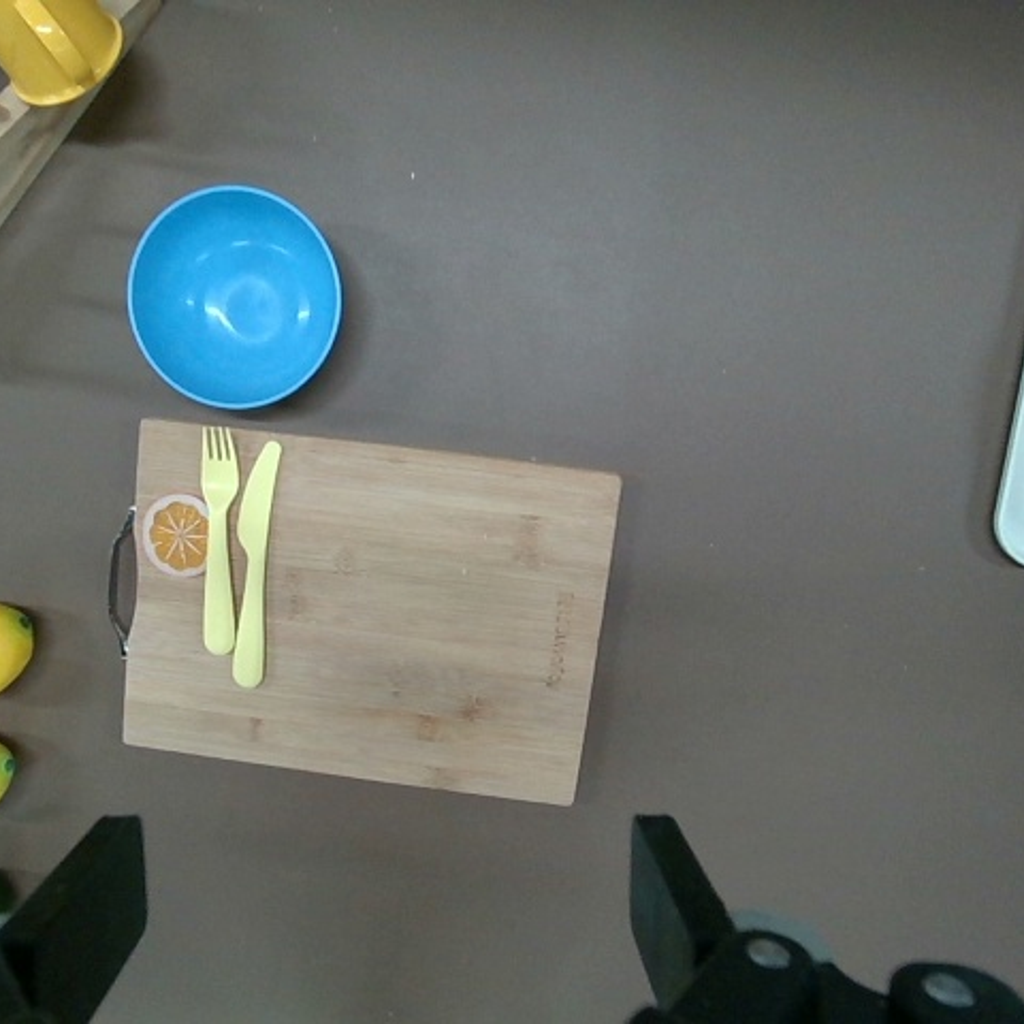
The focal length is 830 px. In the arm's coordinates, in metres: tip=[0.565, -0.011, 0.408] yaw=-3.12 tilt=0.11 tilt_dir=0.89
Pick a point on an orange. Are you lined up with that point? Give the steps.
Orange: at (176, 517)
Going straight down, the gripper lands at: (470, 509)
Gap right in the picture ≈ -0.204 m
Gap up in the picture ≈ -0.003 m
Picture right, in the arm's axes = (cos(yaw), sin(yaw)) = (cos(-3.12), sin(-3.12)) = (-1.000, -0.022)
Picture up, in the arm's axes = (-sin(yaw), cos(yaw)) = (0.022, -1.000)
Move = gap right · picture right + gap up · picture up = -0.204 · (-1.000, -0.022) + (-0.003) · (0.022, -1.000) = (0.204, 0.007) m
Goal = tip + move = (0.565, -0.011) + (0.204, 0.007) = (0.769, -0.004) m
Distance to move = √(0.204² + 0.007²) = 0.204 m
Lined up (within 0.02 m)? 0.204 ≥ 0.02, so no
